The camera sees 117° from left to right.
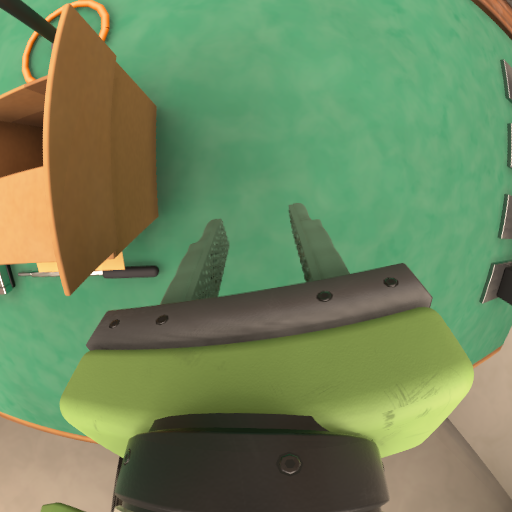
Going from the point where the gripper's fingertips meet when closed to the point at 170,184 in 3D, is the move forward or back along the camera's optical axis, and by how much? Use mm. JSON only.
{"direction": "forward", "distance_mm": 59}

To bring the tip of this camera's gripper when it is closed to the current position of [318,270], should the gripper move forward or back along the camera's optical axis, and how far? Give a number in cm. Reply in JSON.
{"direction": "back", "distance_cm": 8.7}

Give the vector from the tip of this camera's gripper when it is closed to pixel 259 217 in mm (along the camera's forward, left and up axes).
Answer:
(88, -3, 20)

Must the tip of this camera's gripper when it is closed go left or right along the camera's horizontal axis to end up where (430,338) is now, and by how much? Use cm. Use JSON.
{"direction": "right", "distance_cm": 3.8}

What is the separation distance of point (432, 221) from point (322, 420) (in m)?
0.391

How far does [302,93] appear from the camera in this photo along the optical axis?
0.232 m

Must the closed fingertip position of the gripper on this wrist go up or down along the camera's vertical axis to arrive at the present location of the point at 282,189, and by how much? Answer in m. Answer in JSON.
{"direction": "up", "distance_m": 0.050}

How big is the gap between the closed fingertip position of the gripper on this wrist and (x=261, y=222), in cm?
9.1

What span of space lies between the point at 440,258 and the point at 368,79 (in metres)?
0.305

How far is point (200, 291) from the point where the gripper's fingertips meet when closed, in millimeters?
87

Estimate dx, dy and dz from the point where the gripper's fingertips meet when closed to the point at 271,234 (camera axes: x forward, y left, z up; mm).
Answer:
(97, -16, 2)

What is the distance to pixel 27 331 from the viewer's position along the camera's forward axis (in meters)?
0.264

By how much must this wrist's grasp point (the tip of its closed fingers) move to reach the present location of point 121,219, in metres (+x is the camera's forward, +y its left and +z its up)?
(-0.043, 0.086, 0.001)

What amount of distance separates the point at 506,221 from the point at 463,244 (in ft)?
0.573

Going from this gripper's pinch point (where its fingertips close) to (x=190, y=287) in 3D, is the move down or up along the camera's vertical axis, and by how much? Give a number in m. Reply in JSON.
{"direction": "down", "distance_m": 0.036}

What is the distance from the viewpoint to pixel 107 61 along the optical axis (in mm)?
84

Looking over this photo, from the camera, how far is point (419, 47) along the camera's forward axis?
220mm

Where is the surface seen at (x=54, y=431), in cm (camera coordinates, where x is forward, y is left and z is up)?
(34.9, 48.1, -41.9)

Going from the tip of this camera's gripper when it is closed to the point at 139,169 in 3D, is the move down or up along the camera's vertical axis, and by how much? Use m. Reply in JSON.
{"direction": "up", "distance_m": 0.047}

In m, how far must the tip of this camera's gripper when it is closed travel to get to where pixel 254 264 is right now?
0.110
